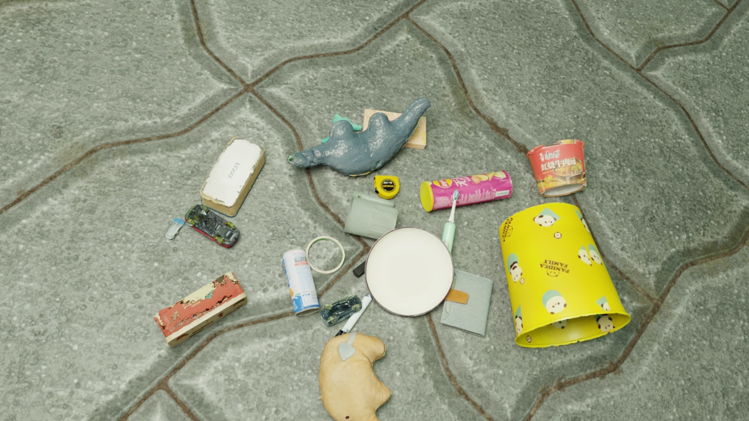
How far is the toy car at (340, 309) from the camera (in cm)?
112.0
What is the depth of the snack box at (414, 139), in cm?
133.2
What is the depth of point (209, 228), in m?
1.119
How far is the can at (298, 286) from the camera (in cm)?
112.3
